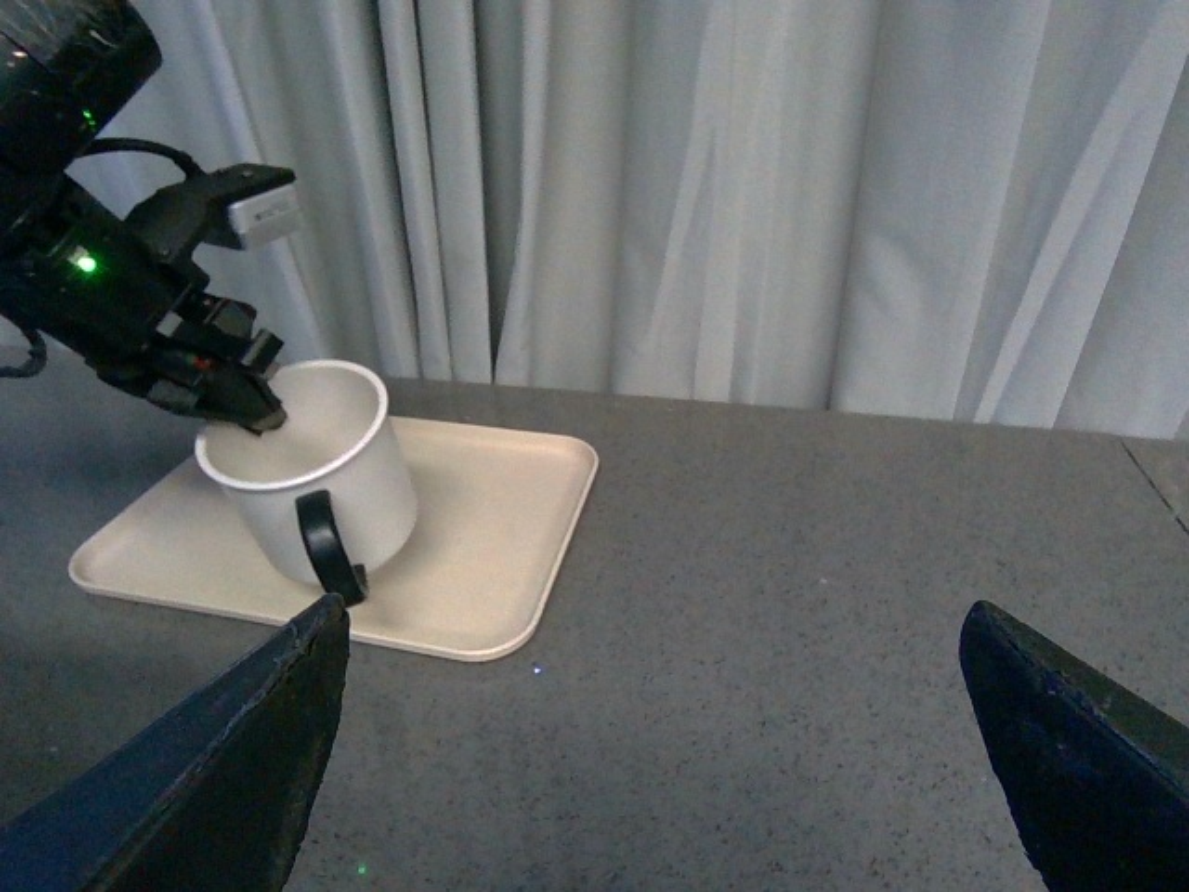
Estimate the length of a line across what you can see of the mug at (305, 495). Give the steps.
Actual size ≈ 9.0 cm
Opposite edges: (254, 533), (393, 431)
Apparent size = sqrt((393 - 254)^2 + (533 - 431)^2) = 172 px
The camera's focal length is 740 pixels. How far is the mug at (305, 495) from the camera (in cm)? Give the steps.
Distance from the camera = focal length * actual size / apparent size = 740 * 9.0 / 172 = 38.7 cm
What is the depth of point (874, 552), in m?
0.477
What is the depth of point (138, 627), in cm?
42.5
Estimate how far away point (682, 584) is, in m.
0.452
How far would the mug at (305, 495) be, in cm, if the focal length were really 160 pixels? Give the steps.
Distance from the camera = focal length * actual size / apparent size = 160 * 9.0 / 172 = 8.4 cm
